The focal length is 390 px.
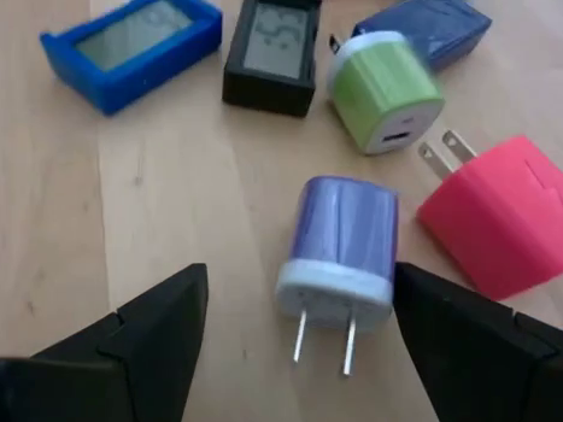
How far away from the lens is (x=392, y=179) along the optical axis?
149 millimetres

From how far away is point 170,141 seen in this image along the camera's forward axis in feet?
0.46

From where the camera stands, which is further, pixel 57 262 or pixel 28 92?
pixel 28 92

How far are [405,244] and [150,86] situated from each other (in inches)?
4.37

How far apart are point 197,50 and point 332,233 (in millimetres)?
101

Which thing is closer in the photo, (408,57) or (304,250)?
(304,250)

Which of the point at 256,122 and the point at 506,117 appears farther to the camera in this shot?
the point at 506,117

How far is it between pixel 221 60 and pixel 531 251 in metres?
0.13

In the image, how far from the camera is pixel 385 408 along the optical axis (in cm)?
10.9

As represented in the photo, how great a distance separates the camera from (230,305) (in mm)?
115

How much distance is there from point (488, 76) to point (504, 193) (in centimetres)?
10.5

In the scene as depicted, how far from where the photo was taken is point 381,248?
0.10 meters

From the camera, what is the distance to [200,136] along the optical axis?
5.67 inches

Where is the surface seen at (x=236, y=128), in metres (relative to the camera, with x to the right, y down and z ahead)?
(-0.017, -0.031, 0.149)

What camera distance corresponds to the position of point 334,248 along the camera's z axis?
0.327ft

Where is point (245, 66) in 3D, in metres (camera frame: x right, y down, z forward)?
(-0.014, -0.055, 0.147)

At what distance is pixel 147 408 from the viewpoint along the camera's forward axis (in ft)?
0.21
